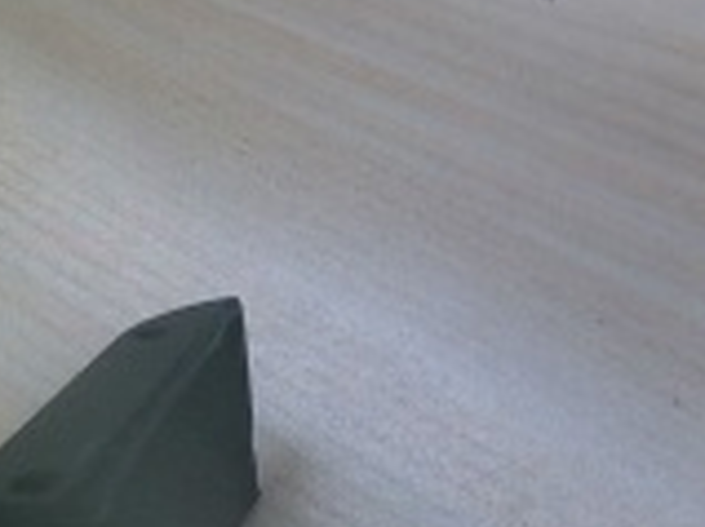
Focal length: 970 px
The point at (330, 329) appears at a camera distance of 0.12 m.
Ranking the point at (139, 59) and the point at (263, 276) by depth, the farther comes out as the point at (139, 59).
From the point at (139, 59) to the point at (263, 276) it is 0.04 m.
The point at (161, 241) lies at roughly 0.13 m from the camera.
The depth of the point at (64, 298) is 0.12 m.
The distance between the lens and the point at (432, 139) is 0.13 m.
